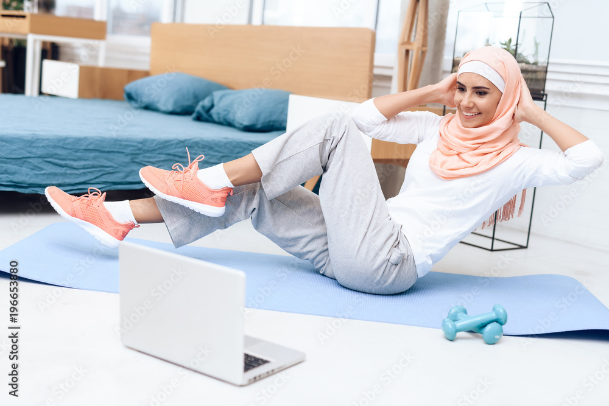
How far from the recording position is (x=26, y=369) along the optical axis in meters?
1.16

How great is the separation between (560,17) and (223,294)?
2.29 meters

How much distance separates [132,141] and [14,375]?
1.47 m

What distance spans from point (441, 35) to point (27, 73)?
3257mm

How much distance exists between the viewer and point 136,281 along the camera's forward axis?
3.96 feet

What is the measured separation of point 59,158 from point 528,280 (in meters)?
1.81

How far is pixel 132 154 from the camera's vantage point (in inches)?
97.2

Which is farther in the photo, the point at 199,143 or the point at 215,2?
the point at 215,2

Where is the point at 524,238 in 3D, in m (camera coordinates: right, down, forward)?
(1.04, 0.17, 2.81)

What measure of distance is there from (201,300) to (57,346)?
392 mm

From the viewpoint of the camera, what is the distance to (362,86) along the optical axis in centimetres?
305

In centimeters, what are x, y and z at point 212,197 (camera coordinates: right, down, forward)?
(-25, -1, 158)

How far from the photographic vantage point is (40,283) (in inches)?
63.6

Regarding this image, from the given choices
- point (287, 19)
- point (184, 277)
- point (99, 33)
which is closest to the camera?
point (184, 277)

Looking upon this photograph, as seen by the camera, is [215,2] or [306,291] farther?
[215,2]

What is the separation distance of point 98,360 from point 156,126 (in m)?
1.79

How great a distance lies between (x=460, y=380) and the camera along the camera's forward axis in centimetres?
127

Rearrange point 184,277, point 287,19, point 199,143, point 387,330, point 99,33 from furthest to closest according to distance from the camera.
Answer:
point 99,33, point 287,19, point 199,143, point 387,330, point 184,277

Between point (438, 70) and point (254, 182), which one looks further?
point (438, 70)

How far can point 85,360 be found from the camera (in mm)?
1219

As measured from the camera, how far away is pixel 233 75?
12.6ft

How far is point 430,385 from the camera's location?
1234 millimetres

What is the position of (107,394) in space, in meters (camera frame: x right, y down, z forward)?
(-0.36, 0.35, 1.09)
